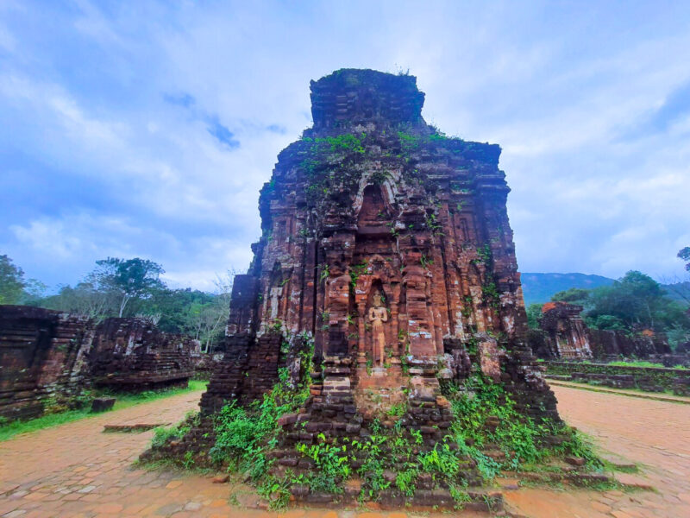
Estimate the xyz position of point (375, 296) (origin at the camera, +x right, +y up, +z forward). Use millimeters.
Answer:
(656, -803, 6398)

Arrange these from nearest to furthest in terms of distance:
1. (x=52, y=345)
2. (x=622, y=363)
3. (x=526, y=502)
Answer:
(x=526, y=502), (x=52, y=345), (x=622, y=363)

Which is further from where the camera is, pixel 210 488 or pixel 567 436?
pixel 567 436

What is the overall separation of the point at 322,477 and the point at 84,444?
6843 millimetres

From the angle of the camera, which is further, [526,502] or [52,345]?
[52,345]

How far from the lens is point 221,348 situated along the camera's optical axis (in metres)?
31.7

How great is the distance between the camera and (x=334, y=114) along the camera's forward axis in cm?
996

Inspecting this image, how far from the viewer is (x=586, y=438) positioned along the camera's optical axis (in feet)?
22.5

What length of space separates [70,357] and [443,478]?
41.3 ft

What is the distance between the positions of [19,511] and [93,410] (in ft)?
26.0

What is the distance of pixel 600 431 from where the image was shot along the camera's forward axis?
8.08 meters

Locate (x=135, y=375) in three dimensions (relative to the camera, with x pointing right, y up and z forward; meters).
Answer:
(-9.42, -5.26, 13.46)

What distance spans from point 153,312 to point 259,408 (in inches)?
1685

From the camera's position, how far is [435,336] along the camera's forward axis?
21.7 ft

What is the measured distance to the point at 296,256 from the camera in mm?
8234

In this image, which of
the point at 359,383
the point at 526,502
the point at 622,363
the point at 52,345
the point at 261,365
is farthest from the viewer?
the point at 622,363

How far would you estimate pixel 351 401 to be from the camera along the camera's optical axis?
5.16m

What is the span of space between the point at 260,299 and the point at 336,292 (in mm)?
3051

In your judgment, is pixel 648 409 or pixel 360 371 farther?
pixel 648 409

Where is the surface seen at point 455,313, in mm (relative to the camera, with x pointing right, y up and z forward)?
(2695, -1332, 7266)

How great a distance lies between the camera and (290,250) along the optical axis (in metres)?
8.48

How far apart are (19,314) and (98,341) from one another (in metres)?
4.45

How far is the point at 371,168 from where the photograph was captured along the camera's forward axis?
7.50 meters
